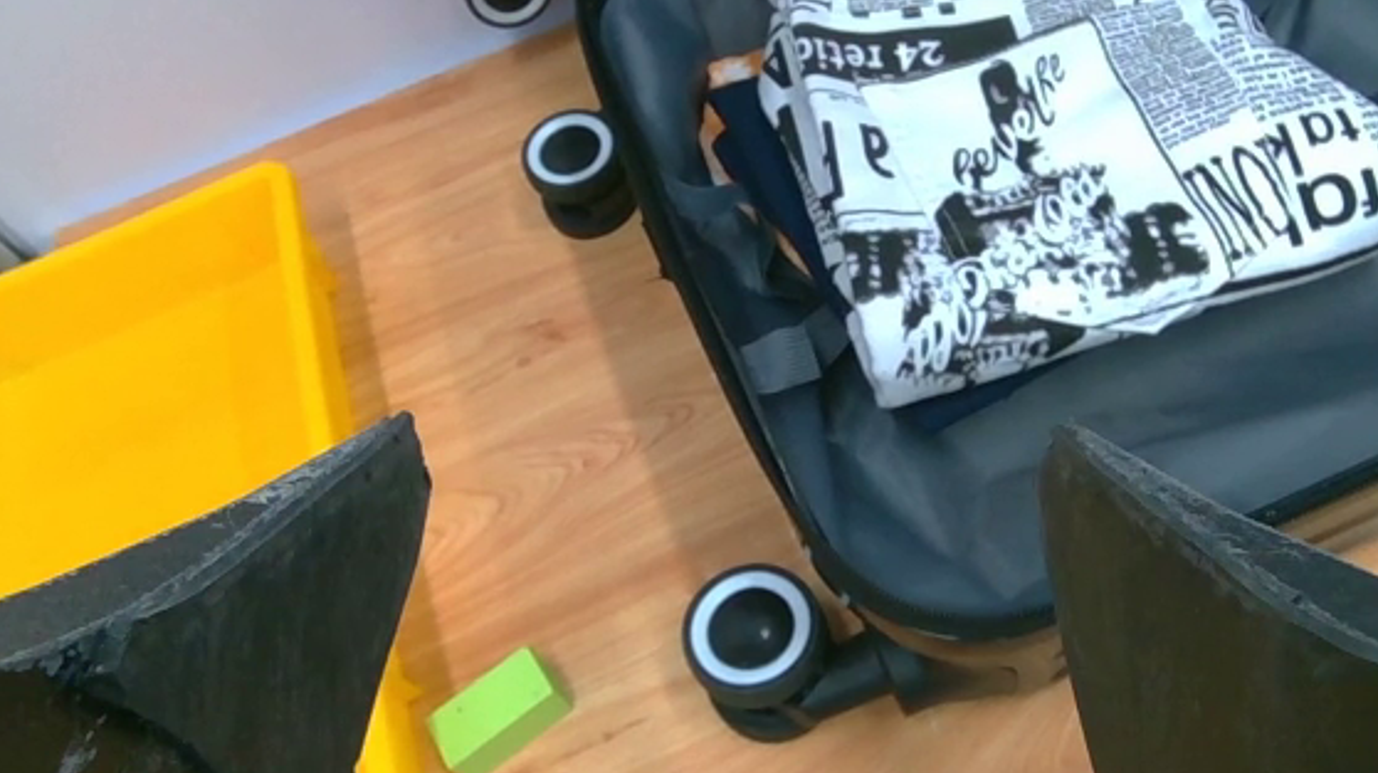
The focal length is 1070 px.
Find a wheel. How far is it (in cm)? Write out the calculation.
Position in the image: (754, 618)
Endpoints: (714, 581), (797, 695)
Apparent span = √((797 - 714)² + (695 - 581)²) = 141 px
Real span ≈ 5.3 cm
Distance = focal length · real span / apparent span = 1070 · 5.3 / 141 = 40.2 cm
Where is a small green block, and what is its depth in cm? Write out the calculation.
Position in the image: (514, 705)
Endpoints: (443, 757), (548, 675)
Apparent span = √((548 - 443)² + (757 - 675)²) = 133 px
Real span ≈ 5.1 cm
Distance = focal length · real span / apparent span = 1070 · 5.1 / 133 = 41.0 cm
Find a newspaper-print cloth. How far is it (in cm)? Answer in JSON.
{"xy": [1087, 169], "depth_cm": 42.6}
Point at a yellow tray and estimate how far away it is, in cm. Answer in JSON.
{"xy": [107, 391], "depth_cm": 59.6}
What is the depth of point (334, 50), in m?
0.68
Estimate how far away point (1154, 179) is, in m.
0.41
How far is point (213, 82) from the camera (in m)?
0.67
